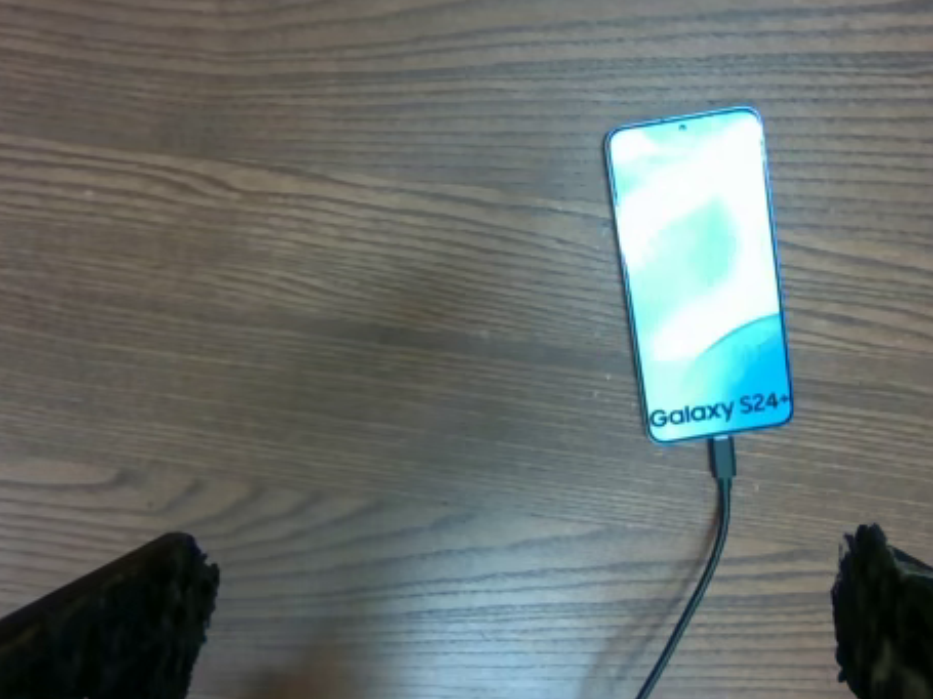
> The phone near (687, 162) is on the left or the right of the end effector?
right
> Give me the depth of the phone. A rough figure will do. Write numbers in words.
thirty-two centimetres
